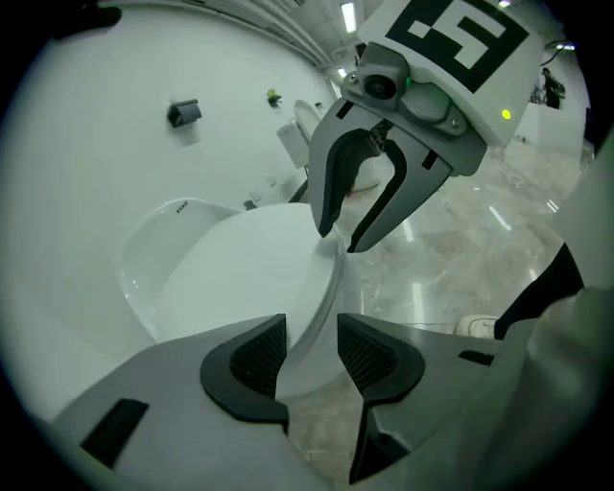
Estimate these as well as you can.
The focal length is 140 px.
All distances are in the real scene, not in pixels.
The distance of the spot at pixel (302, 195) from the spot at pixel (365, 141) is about 1.630 m.
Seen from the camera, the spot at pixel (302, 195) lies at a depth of 1.644 m.
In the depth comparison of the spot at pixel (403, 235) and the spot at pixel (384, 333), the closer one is the spot at pixel (384, 333).
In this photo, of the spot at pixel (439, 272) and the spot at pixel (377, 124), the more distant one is the spot at pixel (439, 272).
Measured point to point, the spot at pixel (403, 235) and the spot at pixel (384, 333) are 0.724 m apart.
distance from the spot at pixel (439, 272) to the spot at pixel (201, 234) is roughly 0.857 m
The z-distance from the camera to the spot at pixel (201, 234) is 0.395 m.
